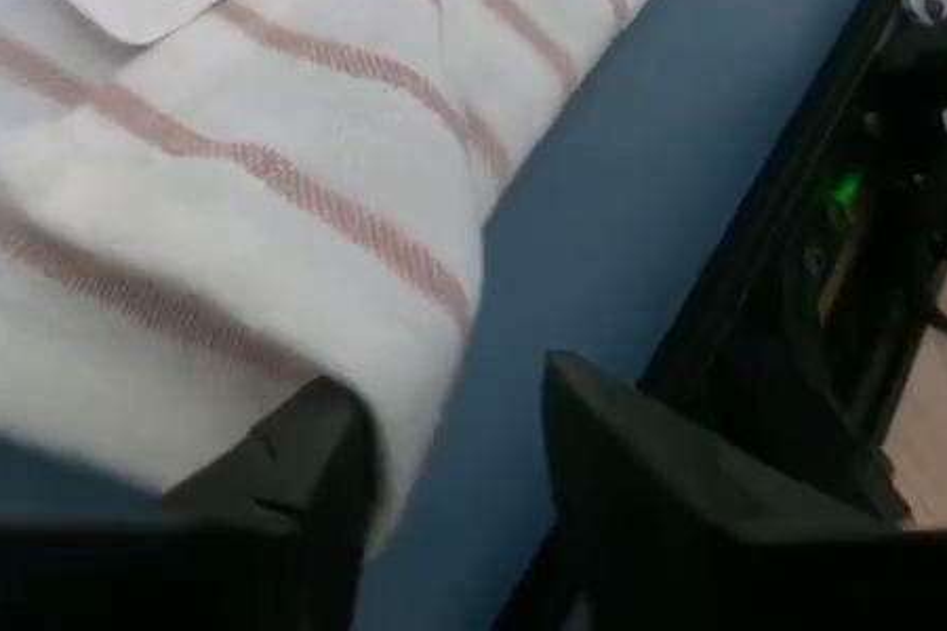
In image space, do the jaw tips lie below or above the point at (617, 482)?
The jaw tips appear above the point at (617, 482) in the image.
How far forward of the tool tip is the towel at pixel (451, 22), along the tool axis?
Estimated 7.2 centimeters.
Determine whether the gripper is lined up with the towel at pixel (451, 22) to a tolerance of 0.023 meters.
No.
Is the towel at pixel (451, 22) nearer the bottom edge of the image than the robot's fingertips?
No.
